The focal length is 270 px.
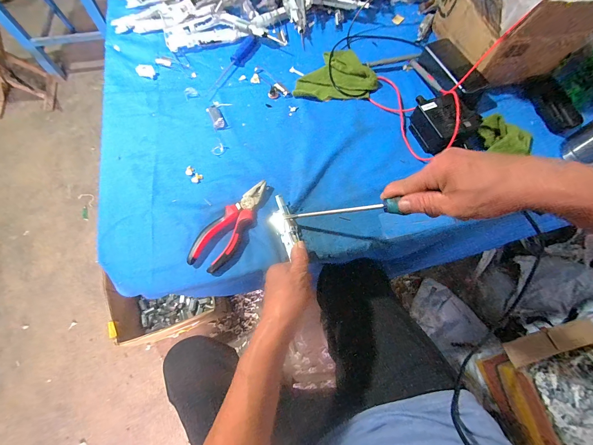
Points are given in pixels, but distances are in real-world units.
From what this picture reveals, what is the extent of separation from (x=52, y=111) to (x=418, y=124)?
167.2cm

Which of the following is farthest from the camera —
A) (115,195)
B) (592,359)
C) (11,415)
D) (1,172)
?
(1,172)

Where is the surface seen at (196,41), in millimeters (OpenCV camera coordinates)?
(-204, -372, 548)

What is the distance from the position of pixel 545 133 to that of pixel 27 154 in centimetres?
183.1

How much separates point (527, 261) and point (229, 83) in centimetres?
99.4

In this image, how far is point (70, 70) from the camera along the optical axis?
141.9 cm

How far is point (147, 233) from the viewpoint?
0.408 meters

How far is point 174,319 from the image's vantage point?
0.917 meters

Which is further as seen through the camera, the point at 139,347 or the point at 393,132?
the point at 139,347

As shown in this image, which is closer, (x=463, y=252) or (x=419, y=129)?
(x=419, y=129)

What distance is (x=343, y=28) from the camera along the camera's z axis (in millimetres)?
572

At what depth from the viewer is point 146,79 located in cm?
52.0

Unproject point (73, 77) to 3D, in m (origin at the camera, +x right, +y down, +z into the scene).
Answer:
(-1.143, -0.742, 1.369)

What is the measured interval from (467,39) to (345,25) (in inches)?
9.53

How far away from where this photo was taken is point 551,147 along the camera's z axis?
463mm

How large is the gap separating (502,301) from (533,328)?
10.1cm

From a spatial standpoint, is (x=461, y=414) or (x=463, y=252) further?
(x=463, y=252)

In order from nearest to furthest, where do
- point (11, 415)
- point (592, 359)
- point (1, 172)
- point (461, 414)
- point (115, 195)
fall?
1. point (461, 414)
2. point (115, 195)
3. point (592, 359)
4. point (11, 415)
5. point (1, 172)

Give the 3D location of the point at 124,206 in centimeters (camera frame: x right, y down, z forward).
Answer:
(-27.2, -2.5, 42.2)

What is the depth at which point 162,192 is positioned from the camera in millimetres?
432

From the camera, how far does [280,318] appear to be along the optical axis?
0.301 m

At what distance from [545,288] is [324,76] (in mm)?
910

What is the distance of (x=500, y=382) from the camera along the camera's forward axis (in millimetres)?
779
